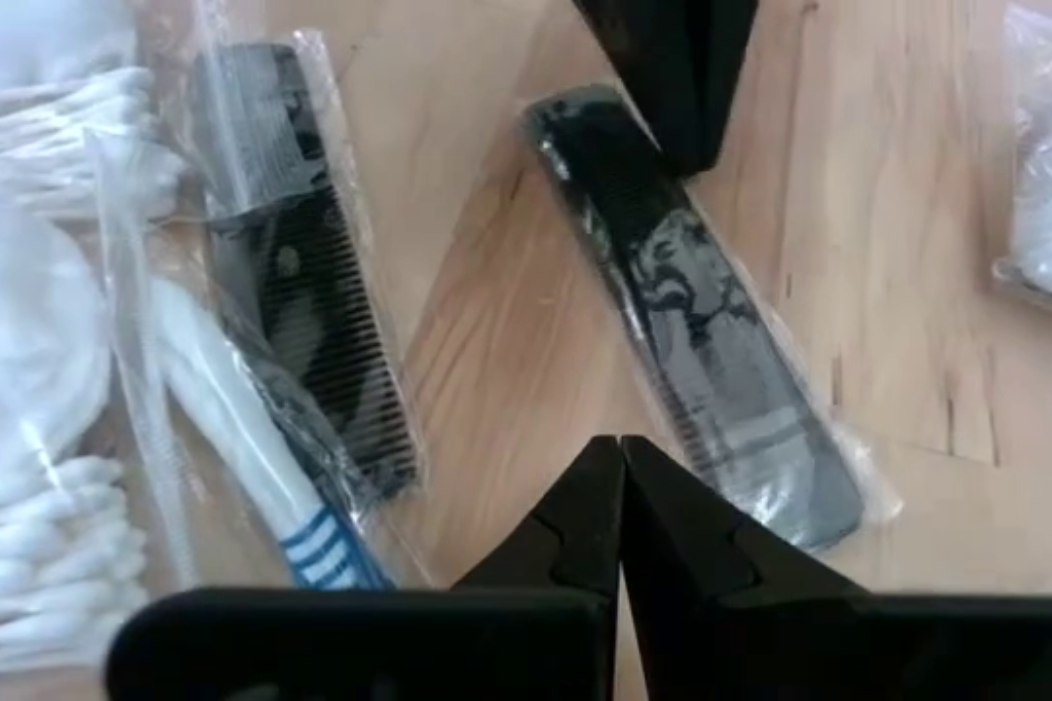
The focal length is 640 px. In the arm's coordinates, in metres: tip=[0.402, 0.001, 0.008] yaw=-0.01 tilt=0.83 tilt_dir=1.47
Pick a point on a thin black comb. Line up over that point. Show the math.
Thin black comb: pixel (760, 446)
Spot straight below the gripper: (603, 490)
Offset right in the picture: about 0.034 m
Offset up in the picture: about 0.009 m
Picture right, in the arm's axes = (cos(yaw), sin(yaw)) = (cos(-0.01), sin(-0.01)) = (1.000, -0.010)
Picture up, in the arm's axes = (-sin(yaw), cos(yaw)) = (0.010, 1.000)
Move = offset right * picture right + offset up * picture up = 0.034 * (1.000, -0.010) + 0.009 * (0.010, 1.000) = (0.034, 0.009) m
New position = tip + move = (0.402, 0.001) + (0.034, 0.009) = (0.436, 0.010) m
Distance to move = sqrt(0.034^2 + 0.009^2) = 0.035 m
Lined up to begin with (within 0.02 m)? 0.035 >= 0.02, so no
